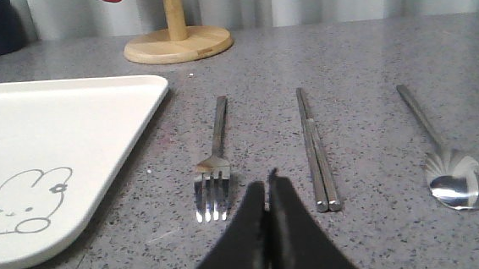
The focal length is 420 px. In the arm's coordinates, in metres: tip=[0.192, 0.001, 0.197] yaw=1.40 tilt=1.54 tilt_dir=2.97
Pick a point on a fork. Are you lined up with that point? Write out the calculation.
Fork: at (211, 183)
Where the gripper would land, going straight down: below the image
Gap right in the image ≈ -0.044 m
Gap up in the image ≈ 0.127 m
Image right, in the arm's axes = (cos(yaw), sin(yaw)) = (cos(1.40), sin(1.40)) = (0.170, 0.985)
Image up, in the arm's axes = (-sin(yaw), cos(yaw)) = (-0.985, 0.170)
Move = gap right × image right + gap up × image up = -0.044 × (0.170, 0.985) + 0.127 × (-0.985, 0.170) = (-0.133, -0.022) m
Goal = tip + move = (0.192, 0.001) + (-0.133, -0.022) = (0.059, -0.021) m
Length of the move = √((-0.133)² + (-0.022)²) = 0.135 m
Lined up (within 0.02 m)? 0.135 ≥ 0.02, so no
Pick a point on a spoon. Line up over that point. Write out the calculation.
Spoon: at (457, 180)
Where the gripper would land, going straight down: below the image
Gap right in the image ≈ 0.108 m
Gap up in the image ≈ 0.126 m
Image right, in the arm's axes = (cos(yaw), sin(yaw)) = (cos(1.40), sin(1.40)) = (0.170, 0.985)
Image up, in the arm's axes = (-sin(yaw), cos(yaw)) = (-0.985, 0.170)
Move = gap right × image right + gap up × image up = 0.108 × (0.170, 0.985) + 0.126 × (-0.985, 0.170) = (-0.106, 0.128) m
Goal = tip + move = (0.192, 0.001) + (-0.106, 0.128) = (0.086, 0.129) m
Length of the move = √((-0.106)² + 0.128²) = 0.166 m
Lined up before the move (within 0.02 m)? 0.166 ≥ 0.02, so no
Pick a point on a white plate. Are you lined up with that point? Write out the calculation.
White plate: at (66, 134)
Where the gripper would land, going straight down: below the image
Gap right in the image ≈ -0.186 m
Gap up in the image ≈ 0.233 m
Image right, in the arm's axes = (cos(yaw), sin(yaw)) = (cos(1.40), sin(1.40)) = (0.170, 0.985)
Image up, in the arm's axes = (-sin(yaw), cos(yaw)) = (-0.985, 0.170)
Move = gap right × image right + gap up × image up = -0.186 × (0.170, 0.985) + 0.233 × (-0.985, 0.170) = (-0.261, -0.144) m
Goal = tip + move = (0.192, 0.001) + (-0.261, -0.144) = (-0.069, -0.143) m
Length of the move = √((-0.261)² + (-0.144)²) = 0.298 m
Lined up (within 0.02 m)? 0.298 ≥ 0.02, so no
